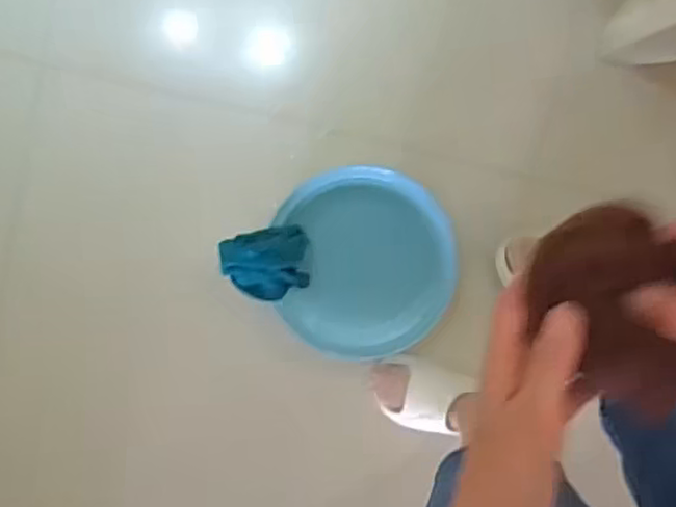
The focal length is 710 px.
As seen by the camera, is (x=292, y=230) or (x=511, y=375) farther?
(x=292, y=230)

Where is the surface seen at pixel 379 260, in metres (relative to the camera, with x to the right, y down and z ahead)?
(0.061, 0.010, 1.048)

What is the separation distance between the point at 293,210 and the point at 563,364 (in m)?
0.737

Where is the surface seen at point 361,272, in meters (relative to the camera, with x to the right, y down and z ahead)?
(0.035, 0.028, 1.052)

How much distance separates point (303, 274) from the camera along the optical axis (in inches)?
42.30

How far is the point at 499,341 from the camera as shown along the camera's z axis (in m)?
0.393

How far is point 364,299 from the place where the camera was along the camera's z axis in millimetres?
1049

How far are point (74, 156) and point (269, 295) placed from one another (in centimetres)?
49.8

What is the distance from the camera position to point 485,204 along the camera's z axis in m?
1.056

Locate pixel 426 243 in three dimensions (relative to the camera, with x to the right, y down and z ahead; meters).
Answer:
(0.129, -0.014, 1.033)

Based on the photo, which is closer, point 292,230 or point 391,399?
point 292,230

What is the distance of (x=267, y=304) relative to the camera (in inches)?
41.63

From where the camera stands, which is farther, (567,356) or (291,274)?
(291,274)

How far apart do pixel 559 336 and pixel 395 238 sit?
68.5 cm

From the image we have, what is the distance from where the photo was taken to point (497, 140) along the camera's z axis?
40.88 inches

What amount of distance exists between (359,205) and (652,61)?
1.560ft

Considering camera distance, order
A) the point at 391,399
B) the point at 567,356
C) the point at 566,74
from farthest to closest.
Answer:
the point at 391,399, the point at 566,74, the point at 567,356

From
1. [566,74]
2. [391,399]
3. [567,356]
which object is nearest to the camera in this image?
[567,356]

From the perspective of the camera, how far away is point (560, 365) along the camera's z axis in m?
0.355

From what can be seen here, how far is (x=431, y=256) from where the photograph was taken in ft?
3.384

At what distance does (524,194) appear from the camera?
1.052 metres

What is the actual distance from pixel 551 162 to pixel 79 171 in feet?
2.722

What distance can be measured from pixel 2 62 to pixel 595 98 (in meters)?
1.206
